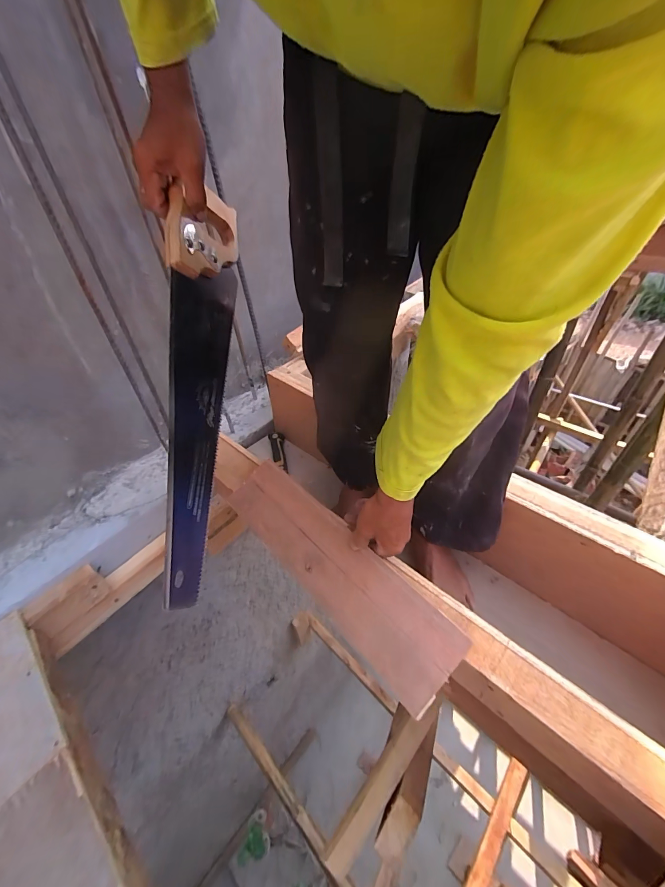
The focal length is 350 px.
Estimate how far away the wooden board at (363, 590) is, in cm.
49.0
